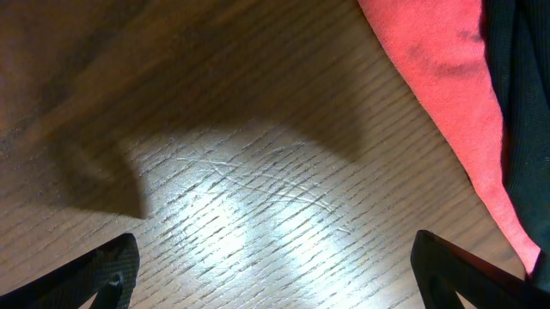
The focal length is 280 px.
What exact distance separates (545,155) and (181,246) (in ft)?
0.514

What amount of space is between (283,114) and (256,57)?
0.022 m

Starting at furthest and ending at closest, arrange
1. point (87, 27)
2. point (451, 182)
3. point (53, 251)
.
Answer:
point (451, 182) → point (53, 251) → point (87, 27)

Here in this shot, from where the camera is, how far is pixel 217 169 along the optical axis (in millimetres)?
106

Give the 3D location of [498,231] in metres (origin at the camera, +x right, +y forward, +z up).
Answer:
(0.116, 0.142, -0.040)

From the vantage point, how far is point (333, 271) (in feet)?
0.434

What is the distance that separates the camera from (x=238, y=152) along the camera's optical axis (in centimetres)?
10.5

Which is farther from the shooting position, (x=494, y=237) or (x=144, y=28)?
(x=494, y=237)

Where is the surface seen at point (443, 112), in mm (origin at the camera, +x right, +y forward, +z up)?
(68, 111, 17)

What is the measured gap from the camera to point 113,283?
8.3cm

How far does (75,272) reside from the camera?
6.7 centimetres

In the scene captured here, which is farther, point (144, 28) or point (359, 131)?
point (359, 131)

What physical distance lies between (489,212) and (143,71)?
165 mm

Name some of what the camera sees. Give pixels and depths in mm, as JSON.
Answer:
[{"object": "red garment", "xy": [437, 77], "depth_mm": 104}]

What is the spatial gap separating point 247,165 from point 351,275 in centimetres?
7.8

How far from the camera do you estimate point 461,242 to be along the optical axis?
0.140 m

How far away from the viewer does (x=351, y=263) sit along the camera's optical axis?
0.434ft

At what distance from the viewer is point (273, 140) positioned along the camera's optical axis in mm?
106
